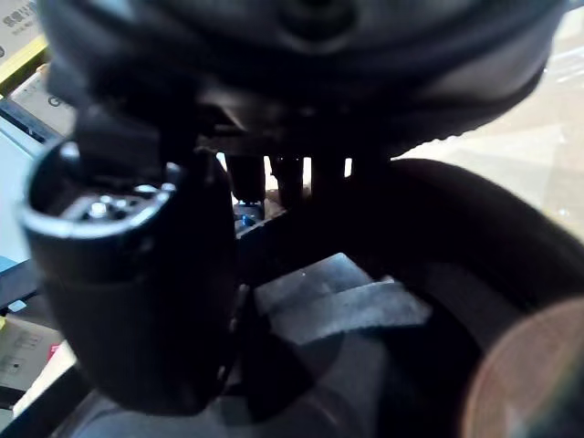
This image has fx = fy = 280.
the dark housing at (474, 300) distance from lens = 3.1 in
the spot at pixel (260, 146) distance from lens = 2.5 in
sensor-to-spot at pixel (268, 310) distance = 3.8 in
more remote of the spot at pixel (571, 374) and the spot at pixel (370, 264) = the spot at pixel (370, 264)
the spot at pixel (474, 310) range from camera = 3.1 in
sensor-to-spot at pixel (514, 104) distance = 2.4 in
the spot at pixel (480, 416) observed depth = 2.6 in
